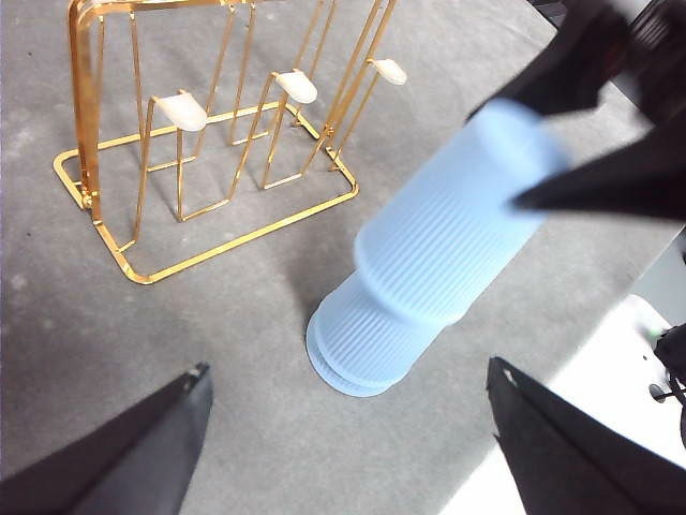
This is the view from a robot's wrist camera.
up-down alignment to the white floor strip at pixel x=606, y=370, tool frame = Down: 20.3 centimetres.
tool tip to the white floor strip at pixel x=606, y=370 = 44.7 centimetres.
